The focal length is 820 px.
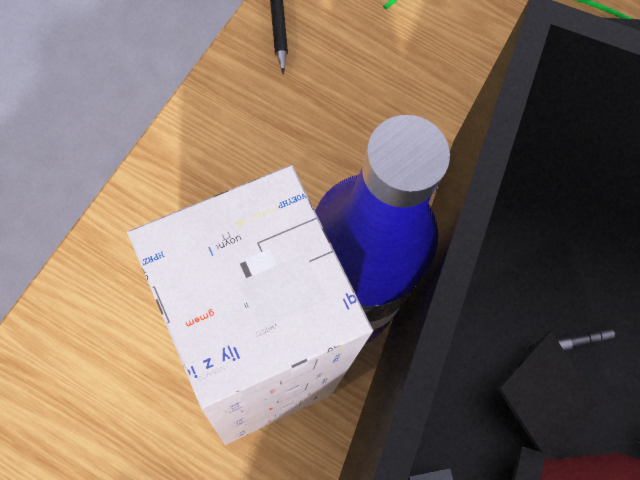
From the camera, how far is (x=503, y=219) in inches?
21.19

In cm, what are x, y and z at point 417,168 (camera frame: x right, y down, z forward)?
(3.5, -2.6, 29.6)

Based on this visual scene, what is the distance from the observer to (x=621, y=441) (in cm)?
50.0

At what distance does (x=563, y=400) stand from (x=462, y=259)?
183 millimetres

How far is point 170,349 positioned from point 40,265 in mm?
971

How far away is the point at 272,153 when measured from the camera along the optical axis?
544 mm

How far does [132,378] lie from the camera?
1.622 feet

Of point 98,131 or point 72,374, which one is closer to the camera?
point 72,374

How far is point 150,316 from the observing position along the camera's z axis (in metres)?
0.506

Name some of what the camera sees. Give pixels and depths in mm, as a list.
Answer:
- bottle [388, 215]: 320 mm

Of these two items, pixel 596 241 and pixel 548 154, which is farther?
pixel 596 241

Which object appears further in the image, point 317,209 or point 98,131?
point 98,131

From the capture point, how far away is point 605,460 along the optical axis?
17.71 inches

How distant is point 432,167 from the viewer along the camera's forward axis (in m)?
0.297

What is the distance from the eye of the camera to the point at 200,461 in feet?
1.583

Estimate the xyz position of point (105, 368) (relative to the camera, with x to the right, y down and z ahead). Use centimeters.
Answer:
(-12.9, 7.7, 49.5)

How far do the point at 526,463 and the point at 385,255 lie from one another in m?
0.178
